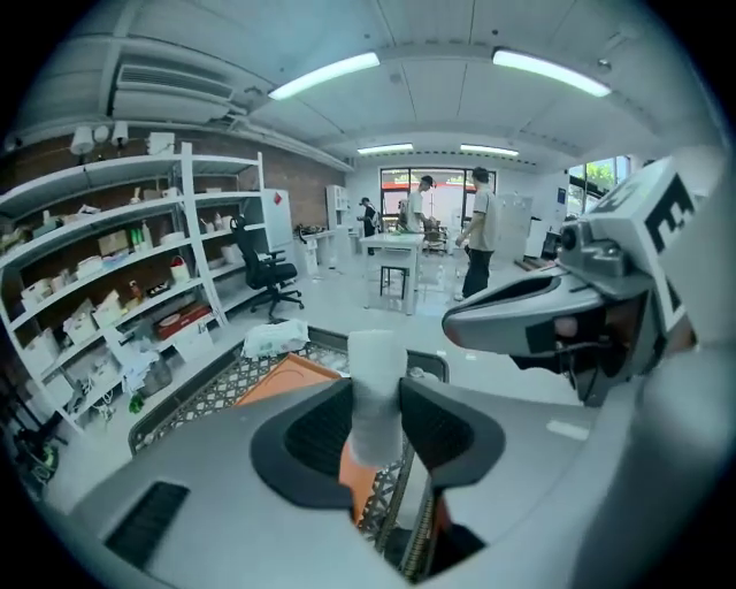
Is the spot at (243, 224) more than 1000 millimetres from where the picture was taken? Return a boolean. true
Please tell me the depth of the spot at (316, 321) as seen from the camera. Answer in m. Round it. about 1.82 metres
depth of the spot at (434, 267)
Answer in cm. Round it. about 350 centimetres
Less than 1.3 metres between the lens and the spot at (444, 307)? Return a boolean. false
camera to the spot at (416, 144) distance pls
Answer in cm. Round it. about 335 centimetres
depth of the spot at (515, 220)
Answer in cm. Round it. about 356 centimetres
